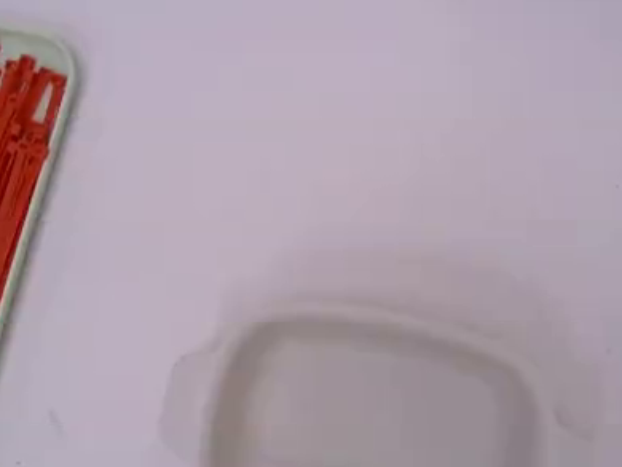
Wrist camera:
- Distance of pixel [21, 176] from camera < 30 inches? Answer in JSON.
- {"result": true}
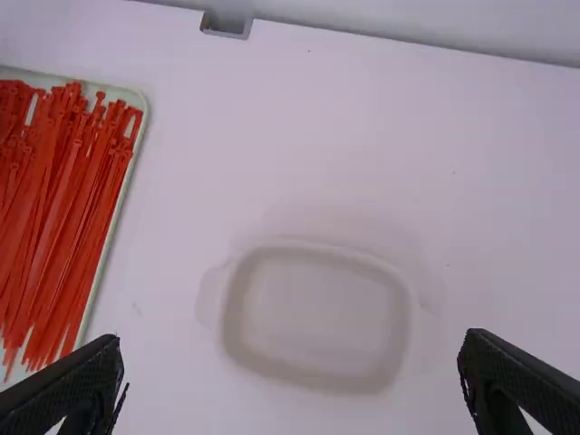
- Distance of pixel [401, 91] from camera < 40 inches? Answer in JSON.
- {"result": true}
